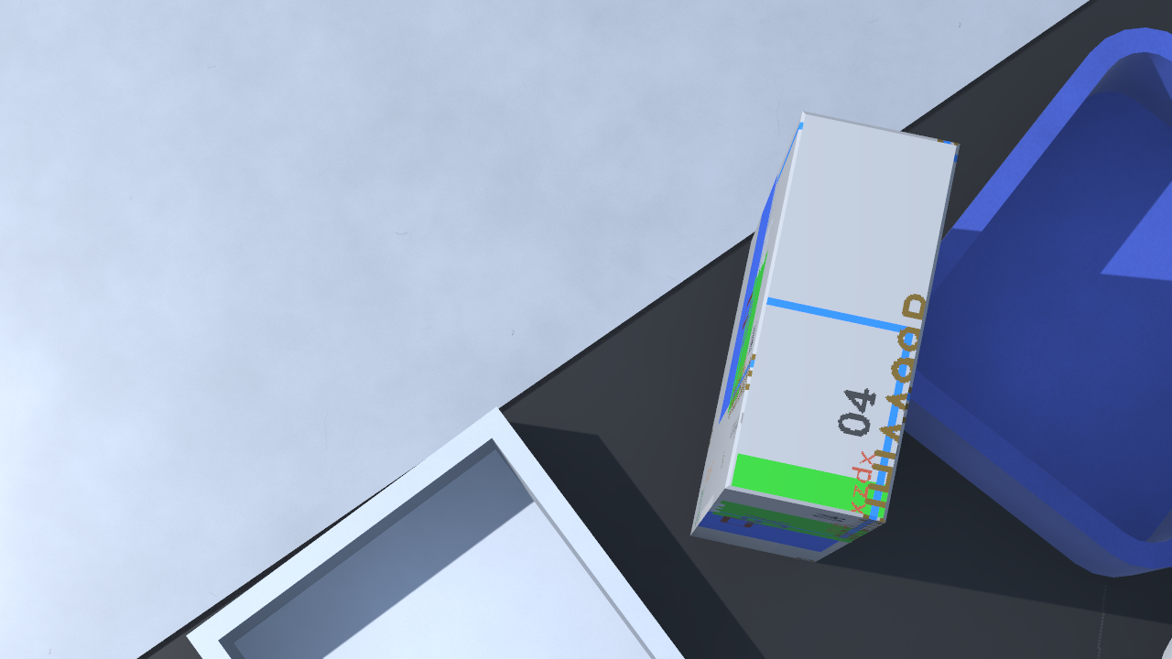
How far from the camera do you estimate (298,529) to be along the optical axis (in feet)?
4.590

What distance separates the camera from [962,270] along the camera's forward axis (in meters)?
0.766

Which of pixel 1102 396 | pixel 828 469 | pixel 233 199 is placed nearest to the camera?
pixel 828 469

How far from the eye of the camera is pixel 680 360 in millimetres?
765

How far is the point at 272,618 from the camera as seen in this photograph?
2.465 feet

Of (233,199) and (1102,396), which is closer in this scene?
(1102,396)

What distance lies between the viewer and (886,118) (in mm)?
1432

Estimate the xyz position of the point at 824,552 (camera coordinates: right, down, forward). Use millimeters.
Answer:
(65, 60, 711)

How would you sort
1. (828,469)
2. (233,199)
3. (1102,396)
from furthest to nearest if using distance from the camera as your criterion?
(233,199) → (1102,396) → (828,469)

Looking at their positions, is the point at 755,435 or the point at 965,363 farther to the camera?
the point at 965,363

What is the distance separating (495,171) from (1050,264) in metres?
0.689

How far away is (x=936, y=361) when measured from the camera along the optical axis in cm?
76.3

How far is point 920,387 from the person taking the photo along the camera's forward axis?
0.714 m

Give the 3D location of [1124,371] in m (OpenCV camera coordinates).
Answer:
(0.157, 0.012, 0.763)

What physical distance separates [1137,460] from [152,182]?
783 millimetres

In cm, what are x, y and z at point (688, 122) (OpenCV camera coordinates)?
(5.6, -11.3, 143.1)

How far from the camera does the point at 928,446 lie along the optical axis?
75.7 cm

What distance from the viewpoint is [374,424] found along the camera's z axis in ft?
4.616

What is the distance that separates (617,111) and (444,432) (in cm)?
19.9

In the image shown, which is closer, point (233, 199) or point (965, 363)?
point (965, 363)

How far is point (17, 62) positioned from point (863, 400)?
36.94 inches

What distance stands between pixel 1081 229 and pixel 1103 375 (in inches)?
1.72

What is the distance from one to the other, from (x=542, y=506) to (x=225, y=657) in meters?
0.096
